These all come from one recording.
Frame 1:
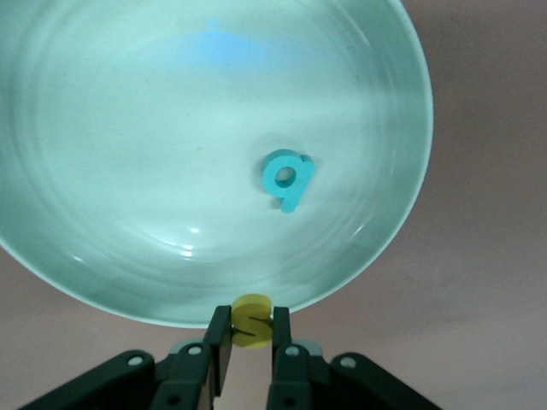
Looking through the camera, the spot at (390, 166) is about 15.9 cm away.
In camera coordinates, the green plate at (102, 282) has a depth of 18.0 cm.
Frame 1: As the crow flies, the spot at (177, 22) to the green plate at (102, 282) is 13.7 cm.
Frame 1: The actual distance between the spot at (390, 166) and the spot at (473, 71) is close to 5.9 cm.
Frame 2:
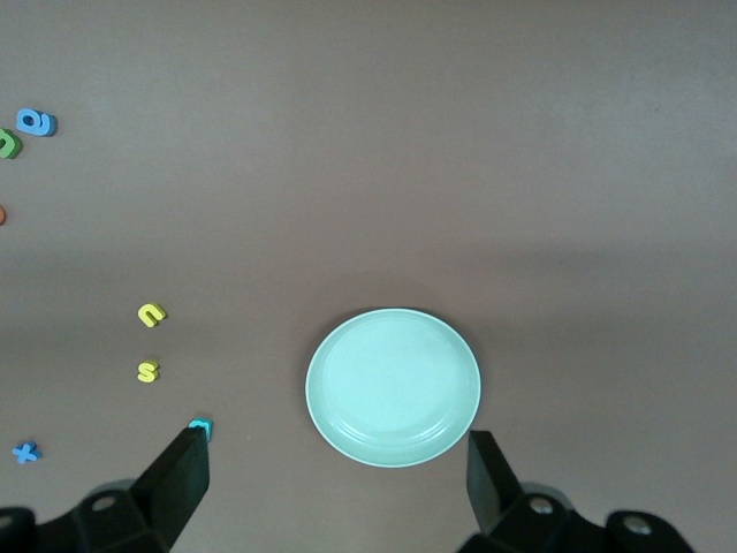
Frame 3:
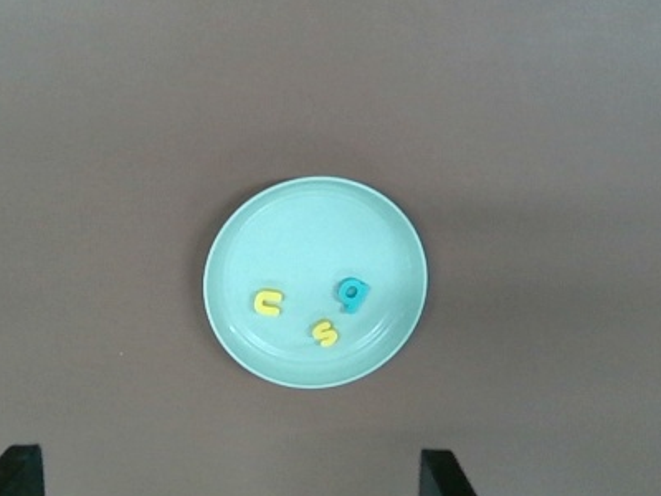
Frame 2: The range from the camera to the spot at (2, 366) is 52.8 cm.
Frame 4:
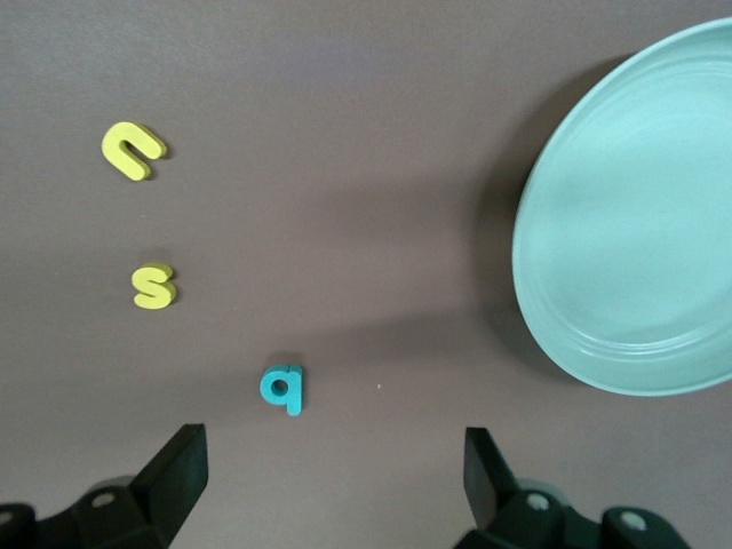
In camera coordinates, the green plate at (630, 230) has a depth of 24.8 cm.
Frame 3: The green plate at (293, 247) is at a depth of 57.4 cm.
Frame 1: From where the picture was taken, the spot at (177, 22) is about 12.7 cm away.
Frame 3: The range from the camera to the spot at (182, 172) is 54.4 cm.
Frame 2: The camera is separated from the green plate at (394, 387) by 52.6 cm.
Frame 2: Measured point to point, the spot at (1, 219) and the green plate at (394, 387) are 47.5 cm apart.
